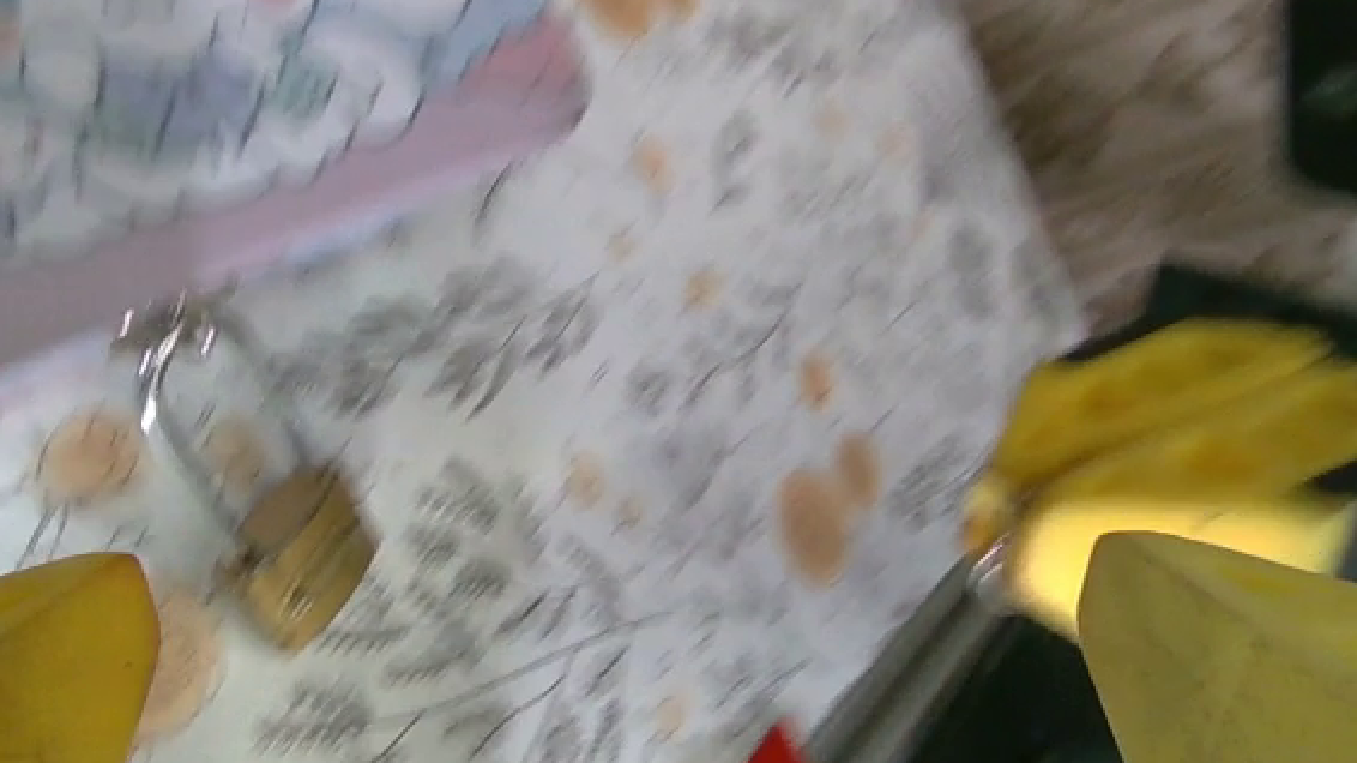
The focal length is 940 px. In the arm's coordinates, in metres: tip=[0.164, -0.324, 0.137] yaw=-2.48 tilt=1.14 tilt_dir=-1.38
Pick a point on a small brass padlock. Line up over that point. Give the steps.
Small brass padlock: at (305, 548)
Going straight down, the gripper lands at: (151, 662)
Error right in the picture ≈ 0.017 m
Error up in the picture ≈ 0.020 m
Picture right, in the arm's axes = (cos(yaw), sin(yaw)) = (cos(-2.48), sin(-2.48)) = (-0.789, -0.614)
Picture up, in the arm's axes = (-sin(yaw), cos(yaw)) = (0.614, -0.789)
Move = error right · picture right + error up · picture up = 0.017 · (-0.789, -0.614) + 0.020 · (0.614, -0.789) = (-0.001, -0.026) m
Goal = tip + move = (0.164, -0.324) + (-0.001, -0.026) = (0.163, -0.350) m
Distance to move = √((-0.001)² + (-0.026)²) = 0.026 m
Lined up already (within 0.02 m)? 0.026 ≥ 0.02, so no
